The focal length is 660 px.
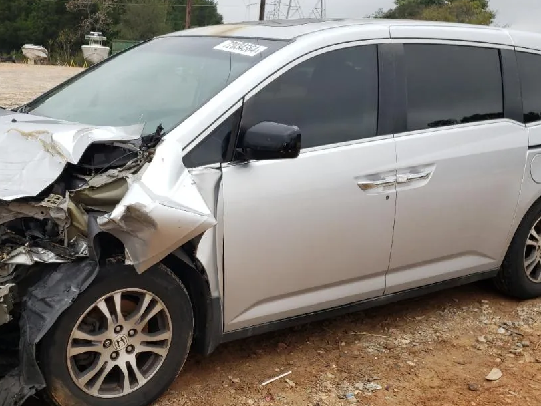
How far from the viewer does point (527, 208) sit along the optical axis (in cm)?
449

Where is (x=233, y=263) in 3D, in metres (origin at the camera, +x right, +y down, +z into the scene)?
(-0.18, 0.29, 3.15)

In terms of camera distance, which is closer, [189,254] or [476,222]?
[189,254]

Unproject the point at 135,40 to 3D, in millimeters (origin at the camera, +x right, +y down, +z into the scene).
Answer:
(-14151, -17084, 68535)

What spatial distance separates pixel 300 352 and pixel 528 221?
6.09 feet

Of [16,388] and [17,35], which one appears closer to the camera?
[16,388]

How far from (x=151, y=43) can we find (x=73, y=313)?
2.24 meters

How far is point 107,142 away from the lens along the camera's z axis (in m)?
2.95

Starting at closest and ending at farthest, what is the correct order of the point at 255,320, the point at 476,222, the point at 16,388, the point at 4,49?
the point at 16,388 < the point at 255,320 < the point at 476,222 < the point at 4,49

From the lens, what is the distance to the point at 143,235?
107 inches

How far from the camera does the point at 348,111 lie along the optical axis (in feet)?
11.9

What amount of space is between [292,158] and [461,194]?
1.24m

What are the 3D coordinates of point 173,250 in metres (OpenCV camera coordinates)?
(-0.43, 0.21, 2.86)

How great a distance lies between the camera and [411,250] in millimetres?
3877

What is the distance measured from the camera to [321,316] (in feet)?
12.1

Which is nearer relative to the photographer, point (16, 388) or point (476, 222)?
point (16, 388)

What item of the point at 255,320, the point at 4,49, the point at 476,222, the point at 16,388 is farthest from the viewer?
the point at 4,49

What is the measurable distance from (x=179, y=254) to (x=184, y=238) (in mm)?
243

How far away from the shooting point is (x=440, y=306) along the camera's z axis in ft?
15.5

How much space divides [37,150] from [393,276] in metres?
2.13

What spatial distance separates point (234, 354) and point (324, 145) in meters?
1.32

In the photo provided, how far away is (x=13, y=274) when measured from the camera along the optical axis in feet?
8.72

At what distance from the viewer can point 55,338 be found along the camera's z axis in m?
2.67
